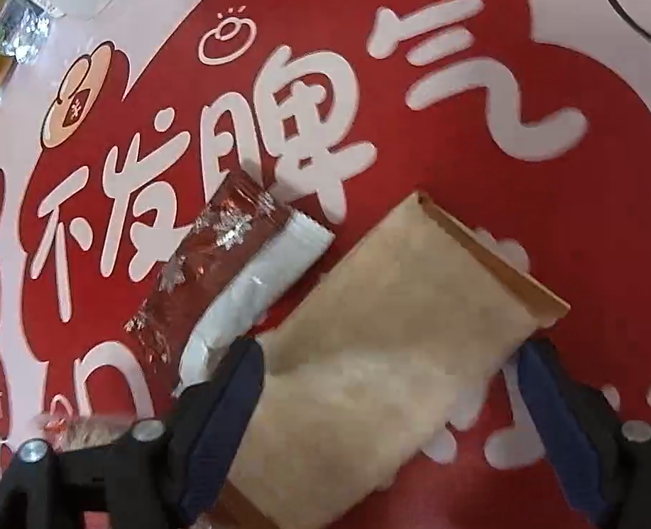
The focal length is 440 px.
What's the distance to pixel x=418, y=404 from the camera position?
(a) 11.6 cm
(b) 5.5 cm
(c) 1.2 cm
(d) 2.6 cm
(a)
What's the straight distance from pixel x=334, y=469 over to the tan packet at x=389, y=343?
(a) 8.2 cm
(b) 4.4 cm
(b)
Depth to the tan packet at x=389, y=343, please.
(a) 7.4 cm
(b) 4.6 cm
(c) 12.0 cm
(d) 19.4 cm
(c)
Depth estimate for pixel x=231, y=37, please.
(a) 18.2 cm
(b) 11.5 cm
(a)
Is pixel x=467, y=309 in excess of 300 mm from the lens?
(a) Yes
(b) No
(b)
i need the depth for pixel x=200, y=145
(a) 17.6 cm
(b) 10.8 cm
(a)
